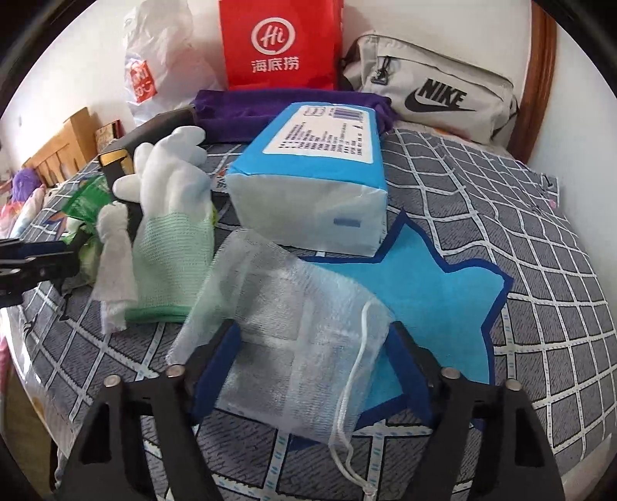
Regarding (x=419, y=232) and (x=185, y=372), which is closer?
(x=185, y=372)

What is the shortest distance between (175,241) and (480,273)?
0.622 feet

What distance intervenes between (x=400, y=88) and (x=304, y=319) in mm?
425

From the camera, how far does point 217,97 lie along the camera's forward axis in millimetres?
373

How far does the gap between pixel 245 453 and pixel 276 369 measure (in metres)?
0.05

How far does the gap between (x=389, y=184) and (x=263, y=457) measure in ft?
0.74

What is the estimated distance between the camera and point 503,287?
12.5cm

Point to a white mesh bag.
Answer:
[292, 347]

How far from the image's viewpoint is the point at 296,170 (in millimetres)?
116

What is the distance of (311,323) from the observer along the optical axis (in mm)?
119

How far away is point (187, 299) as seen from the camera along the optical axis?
10.9 centimetres

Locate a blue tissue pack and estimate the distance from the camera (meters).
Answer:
(319,173), 0.115 meters

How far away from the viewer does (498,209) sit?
0.612 ft

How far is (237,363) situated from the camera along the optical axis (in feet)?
0.35

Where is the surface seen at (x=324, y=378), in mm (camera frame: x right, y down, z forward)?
(5, 55, 103)

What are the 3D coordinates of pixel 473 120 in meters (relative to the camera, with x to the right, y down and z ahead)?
(0.304, -0.271, 0.314)

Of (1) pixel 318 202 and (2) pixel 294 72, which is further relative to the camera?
(2) pixel 294 72

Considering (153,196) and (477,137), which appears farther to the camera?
(477,137)

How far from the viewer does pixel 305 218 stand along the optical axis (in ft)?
0.44
